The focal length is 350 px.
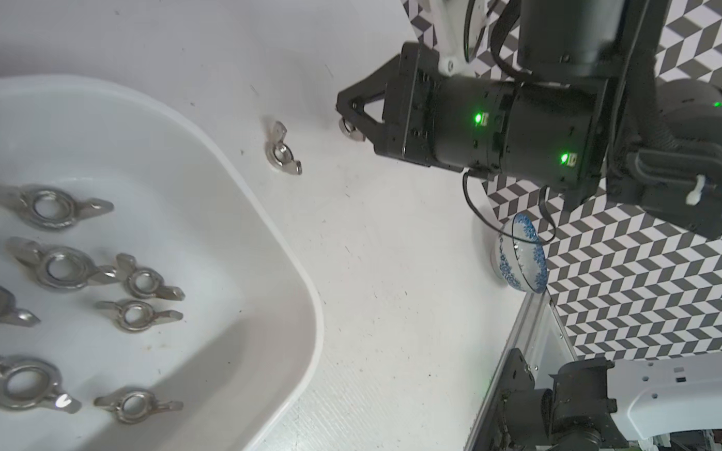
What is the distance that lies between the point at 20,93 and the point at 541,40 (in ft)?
0.717

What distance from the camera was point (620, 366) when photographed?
1.053ft

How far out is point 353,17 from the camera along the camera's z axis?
1.379 ft

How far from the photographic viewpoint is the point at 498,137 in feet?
0.706

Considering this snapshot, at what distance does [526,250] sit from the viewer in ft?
1.559

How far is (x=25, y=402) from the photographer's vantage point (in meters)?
0.167

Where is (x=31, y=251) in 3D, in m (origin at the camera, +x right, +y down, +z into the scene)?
(-0.145, 0.013, 0.185)

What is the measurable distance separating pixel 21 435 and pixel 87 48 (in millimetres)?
187

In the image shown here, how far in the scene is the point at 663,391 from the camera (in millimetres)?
267

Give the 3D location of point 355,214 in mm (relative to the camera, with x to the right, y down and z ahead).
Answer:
(-2, -8, 338)

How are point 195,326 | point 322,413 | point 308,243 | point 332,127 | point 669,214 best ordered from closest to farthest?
point 669,214, point 195,326, point 322,413, point 308,243, point 332,127

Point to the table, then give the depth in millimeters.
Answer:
[386, 308], 331 millimeters

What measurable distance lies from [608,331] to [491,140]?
21.77 inches

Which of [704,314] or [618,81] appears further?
[704,314]

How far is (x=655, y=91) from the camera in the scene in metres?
0.158

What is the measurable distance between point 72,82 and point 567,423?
0.447 metres

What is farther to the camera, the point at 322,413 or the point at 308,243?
the point at 308,243

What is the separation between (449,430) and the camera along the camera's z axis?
341 millimetres
